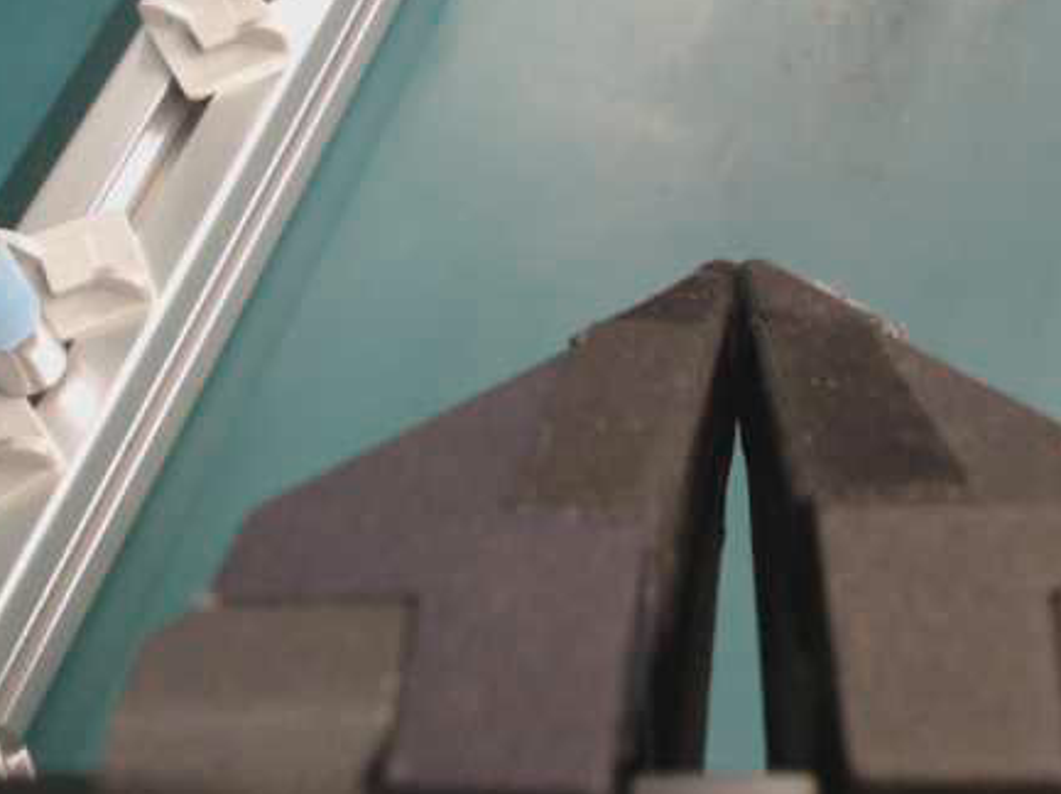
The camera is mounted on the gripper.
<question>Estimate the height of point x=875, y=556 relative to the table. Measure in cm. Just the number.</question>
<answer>19.0</answer>
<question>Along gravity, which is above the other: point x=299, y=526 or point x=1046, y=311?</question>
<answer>point x=299, y=526</answer>
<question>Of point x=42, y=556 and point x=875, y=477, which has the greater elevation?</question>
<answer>point x=875, y=477</answer>
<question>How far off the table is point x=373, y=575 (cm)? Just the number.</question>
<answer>18.8</answer>
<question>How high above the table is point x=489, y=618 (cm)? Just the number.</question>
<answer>19.1</answer>
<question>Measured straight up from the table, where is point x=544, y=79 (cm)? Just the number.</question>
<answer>0.0</answer>
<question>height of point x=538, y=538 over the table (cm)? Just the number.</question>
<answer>18.8</answer>
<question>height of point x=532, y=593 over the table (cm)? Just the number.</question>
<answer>19.0</answer>
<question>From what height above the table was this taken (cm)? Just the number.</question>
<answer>25.2</answer>
